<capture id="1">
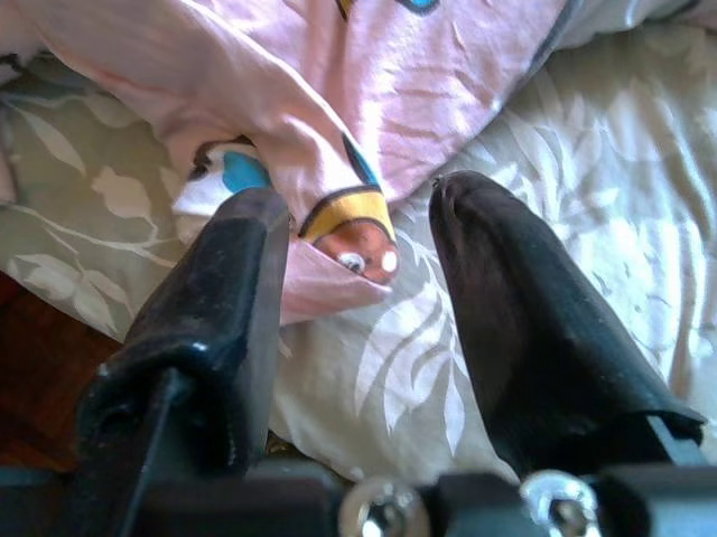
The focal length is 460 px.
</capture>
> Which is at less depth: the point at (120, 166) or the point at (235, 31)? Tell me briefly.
Closer: the point at (235, 31)
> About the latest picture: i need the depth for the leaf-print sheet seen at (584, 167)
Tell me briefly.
Estimated at 270 mm.
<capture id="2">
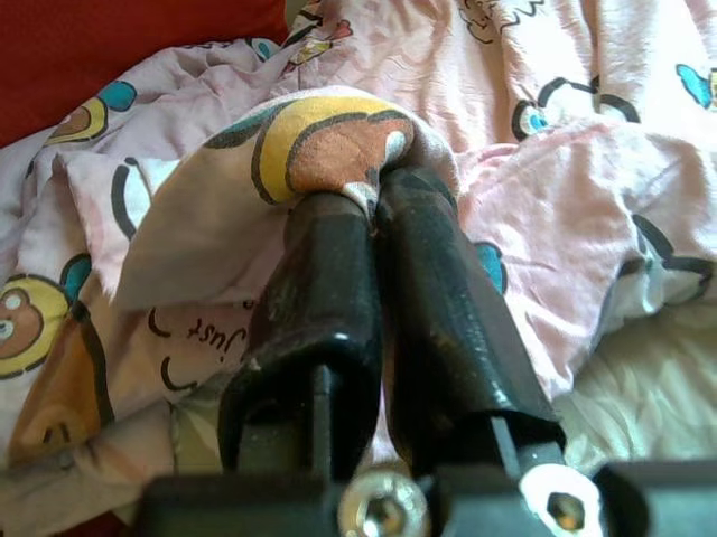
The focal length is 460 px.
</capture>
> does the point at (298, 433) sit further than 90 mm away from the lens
Nope
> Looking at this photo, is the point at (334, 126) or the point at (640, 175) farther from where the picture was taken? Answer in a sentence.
The farther one is the point at (640, 175).
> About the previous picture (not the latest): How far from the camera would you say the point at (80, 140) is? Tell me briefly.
Roughly 264 mm.
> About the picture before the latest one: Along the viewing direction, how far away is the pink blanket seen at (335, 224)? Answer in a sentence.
I'd estimate 202 mm.
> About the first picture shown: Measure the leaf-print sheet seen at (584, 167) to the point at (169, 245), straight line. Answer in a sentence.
The distance is about 251 mm.
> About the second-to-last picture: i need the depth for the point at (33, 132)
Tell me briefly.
Estimated at 263 mm.
